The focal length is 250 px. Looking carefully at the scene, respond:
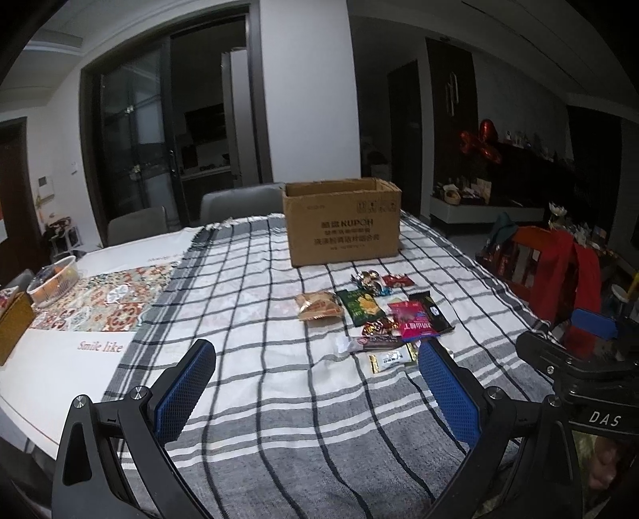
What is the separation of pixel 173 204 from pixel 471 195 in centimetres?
282.7

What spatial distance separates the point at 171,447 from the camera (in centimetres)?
18.3

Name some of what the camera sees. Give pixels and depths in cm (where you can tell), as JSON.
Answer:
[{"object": "basket", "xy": [56, 276]}, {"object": "patterned runner", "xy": [104, 302]}, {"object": "tissue box", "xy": [12, 331]}, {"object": "open cardboard box", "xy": [344, 222], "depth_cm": 46.9}]

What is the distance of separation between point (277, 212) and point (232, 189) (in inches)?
8.50

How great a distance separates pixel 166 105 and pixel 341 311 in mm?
1847

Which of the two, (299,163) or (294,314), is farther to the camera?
(299,163)

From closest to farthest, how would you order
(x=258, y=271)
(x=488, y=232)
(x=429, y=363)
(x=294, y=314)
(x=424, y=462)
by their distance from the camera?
(x=429, y=363) < (x=424, y=462) < (x=294, y=314) < (x=258, y=271) < (x=488, y=232)

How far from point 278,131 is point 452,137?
1.993 metres

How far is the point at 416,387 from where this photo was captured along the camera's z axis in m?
0.244

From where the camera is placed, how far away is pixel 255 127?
1.389 m

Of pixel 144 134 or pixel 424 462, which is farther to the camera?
pixel 144 134

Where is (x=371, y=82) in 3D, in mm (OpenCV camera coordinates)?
(844, -2935, 2899)

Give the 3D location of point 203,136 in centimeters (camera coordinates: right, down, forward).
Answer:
(-176.9, -211.7, 313.9)

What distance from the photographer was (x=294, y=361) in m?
0.299

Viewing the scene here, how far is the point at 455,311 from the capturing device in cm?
34.6

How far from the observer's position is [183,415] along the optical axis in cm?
6.8

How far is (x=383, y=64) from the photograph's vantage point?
2.556 metres

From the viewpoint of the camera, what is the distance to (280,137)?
1.395 metres
